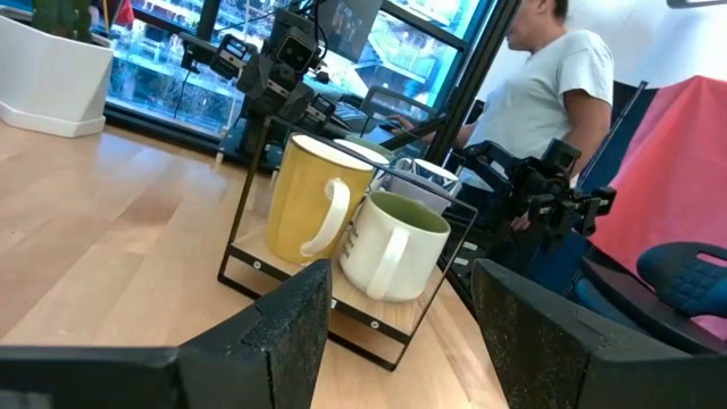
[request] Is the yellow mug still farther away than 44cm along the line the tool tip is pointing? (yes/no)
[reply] No.
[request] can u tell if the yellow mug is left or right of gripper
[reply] left
